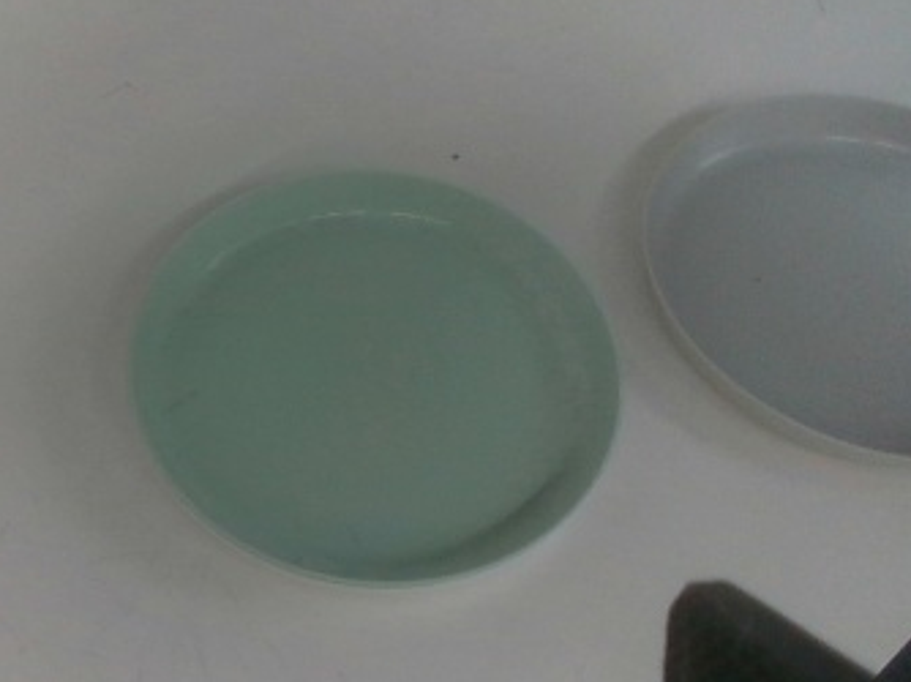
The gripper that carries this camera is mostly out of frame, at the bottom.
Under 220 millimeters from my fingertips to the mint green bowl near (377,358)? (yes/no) No
